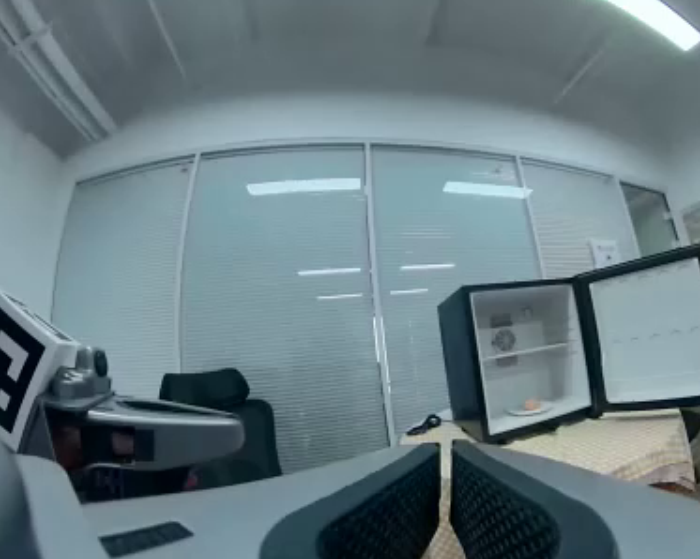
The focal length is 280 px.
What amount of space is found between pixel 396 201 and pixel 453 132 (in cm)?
75.1

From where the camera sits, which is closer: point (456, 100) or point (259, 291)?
point (259, 291)

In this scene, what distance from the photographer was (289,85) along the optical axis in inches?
78.74

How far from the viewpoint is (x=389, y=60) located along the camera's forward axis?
6.763 ft

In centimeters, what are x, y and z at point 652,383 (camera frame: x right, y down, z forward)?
(81.4, 28.5, 46.1)

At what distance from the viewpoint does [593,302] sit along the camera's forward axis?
65.3 cm

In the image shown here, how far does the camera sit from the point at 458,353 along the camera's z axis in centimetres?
83.6

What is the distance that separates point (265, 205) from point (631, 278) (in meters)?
1.801

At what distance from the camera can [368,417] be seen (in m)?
1.399

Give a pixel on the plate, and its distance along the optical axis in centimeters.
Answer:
(528, 407), 72.4 centimeters

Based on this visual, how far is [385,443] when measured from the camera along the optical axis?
1.354 meters

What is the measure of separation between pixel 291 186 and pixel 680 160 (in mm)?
3687

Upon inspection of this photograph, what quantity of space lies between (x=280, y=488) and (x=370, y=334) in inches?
57.95

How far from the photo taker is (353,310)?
5.089 feet

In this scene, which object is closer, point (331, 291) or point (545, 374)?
point (545, 374)

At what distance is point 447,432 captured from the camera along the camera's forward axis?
2.913ft

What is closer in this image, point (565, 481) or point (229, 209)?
point (565, 481)

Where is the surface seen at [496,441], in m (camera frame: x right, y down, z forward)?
(0.391, 0.466, 0.652)
